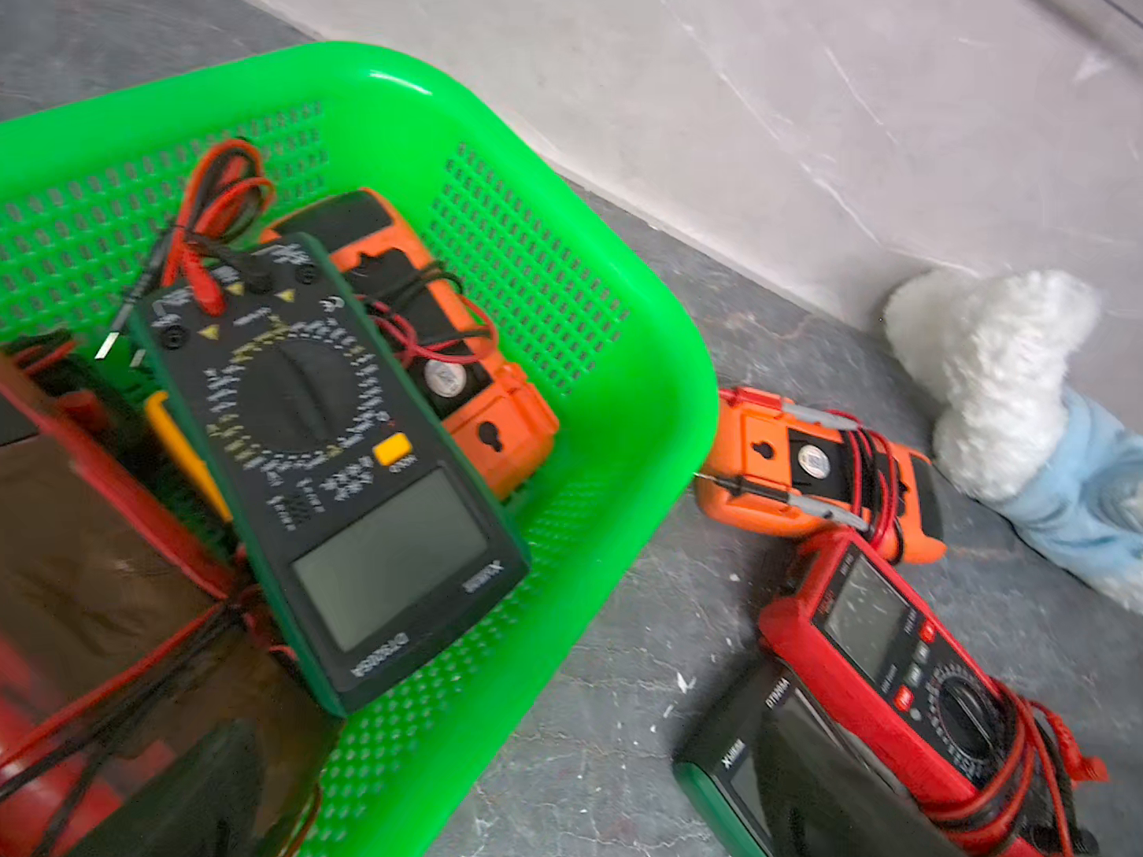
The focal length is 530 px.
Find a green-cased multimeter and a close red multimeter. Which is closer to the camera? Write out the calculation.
Green-cased multimeter: pixel (385, 548), depth ≈ 19.1 cm
Close red multimeter: pixel (989, 769), depth ≈ 27.0 cm
Depths: 19.1 < 27.0
Closer: green-cased multimeter
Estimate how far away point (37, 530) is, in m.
0.16
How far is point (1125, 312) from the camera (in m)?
0.43
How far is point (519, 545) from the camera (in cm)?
20.1
